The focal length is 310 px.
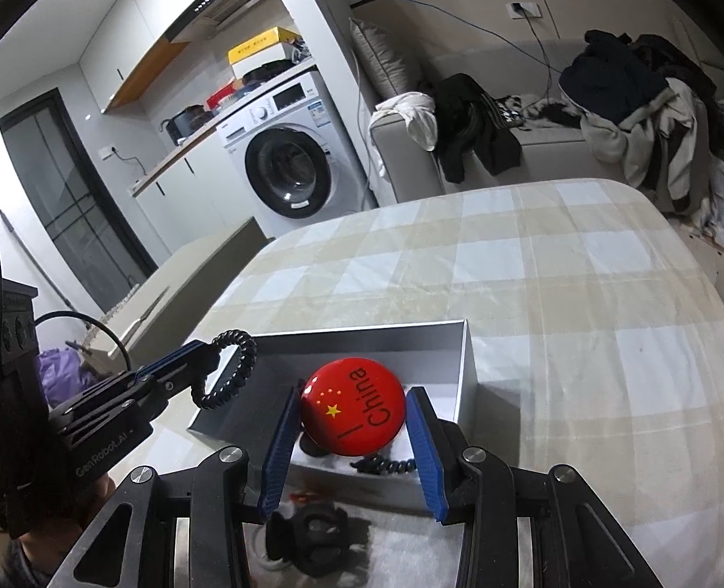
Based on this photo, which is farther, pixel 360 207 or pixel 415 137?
pixel 360 207

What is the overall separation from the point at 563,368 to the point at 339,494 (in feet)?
0.578

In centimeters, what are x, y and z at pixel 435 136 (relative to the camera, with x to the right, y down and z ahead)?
(24.8, -53.0, 93.3)

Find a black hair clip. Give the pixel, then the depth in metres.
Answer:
(315, 532), 0.135 metres

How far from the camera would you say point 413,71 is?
1129 mm

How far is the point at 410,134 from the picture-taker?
36.92 inches

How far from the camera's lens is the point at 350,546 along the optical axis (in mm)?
145

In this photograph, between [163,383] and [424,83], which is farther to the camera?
[424,83]

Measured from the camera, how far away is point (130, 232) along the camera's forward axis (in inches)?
73.84

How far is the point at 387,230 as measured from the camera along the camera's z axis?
17.91 inches

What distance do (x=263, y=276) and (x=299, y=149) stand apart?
1.046 m

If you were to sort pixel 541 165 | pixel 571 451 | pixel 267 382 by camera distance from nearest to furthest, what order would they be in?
pixel 571 451, pixel 267 382, pixel 541 165

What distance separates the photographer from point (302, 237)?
1.871ft

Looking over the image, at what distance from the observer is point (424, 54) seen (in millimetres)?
1240

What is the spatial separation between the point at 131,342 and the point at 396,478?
0.503 metres

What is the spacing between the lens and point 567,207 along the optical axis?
332 millimetres

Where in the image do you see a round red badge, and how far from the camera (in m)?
(353,413), 0.108 m

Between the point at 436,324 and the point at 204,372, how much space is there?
14.2 cm

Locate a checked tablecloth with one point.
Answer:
[573,291]

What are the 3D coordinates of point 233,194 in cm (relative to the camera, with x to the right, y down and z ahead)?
(-73.8, -58.7, 163.6)
